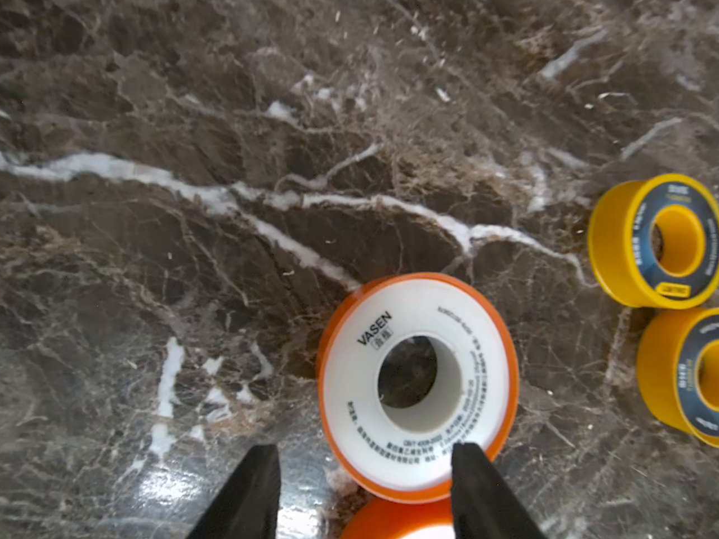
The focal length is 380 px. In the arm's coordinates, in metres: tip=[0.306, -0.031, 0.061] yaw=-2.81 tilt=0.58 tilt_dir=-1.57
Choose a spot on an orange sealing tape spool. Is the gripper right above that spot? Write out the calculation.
Orange sealing tape spool: at (391, 446)
Spot straight below the gripper: (343, 415)
Gap right in the image ≈ 0.017 m
Gap up in the image ≈ -0.012 m
Image right, in the arm's axes = (cos(yaw), sin(yaw)) = (cos(-2.81), sin(-2.81)) = (-0.946, -0.326)
Image up, in the arm's axes = (-sin(yaw), cos(yaw)) = (0.326, -0.946)
Move = gap right × image right + gap up × image up = 0.017 × (-0.946, -0.326) + (-0.012) × (0.326, -0.946) = (-0.020, 0.006) m
New position = tip + move = (0.306, -0.031) + (-0.020, 0.006) = (0.286, -0.025) m
Length of the move = √((-0.020)² + 0.006²) = 0.021 m
Lined up (within 0.02 m)? 0.021 ≥ 0.02, so no
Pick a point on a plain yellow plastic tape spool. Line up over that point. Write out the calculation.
Plain yellow plastic tape spool: at (670, 203)
Spot straight below the gripper: (343, 415)
Gap right in the image ≈ 0.141 m
Gap up in the image ≈ 0.072 m
Image right, in the arm's axes = (cos(yaw), sin(yaw)) = (cos(-2.81), sin(-2.81)) = (-0.946, -0.326)
Image up, in the arm's axes = (-sin(yaw), cos(yaw)) = (0.326, -0.946)
Move = gap right × image right + gap up × image up = 0.141 × (-0.946, -0.326) + 0.072 × (0.326, -0.946) = (-0.110, -0.114) m
New position = tip + move = (0.306, -0.031) + (-0.110, -0.114) = (0.196, -0.145) m
Length of the move = √((-0.110)² + (-0.114)²) = 0.158 m
Already lined up (within 0.02 m)? 0.158 ≥ 0.02, so no
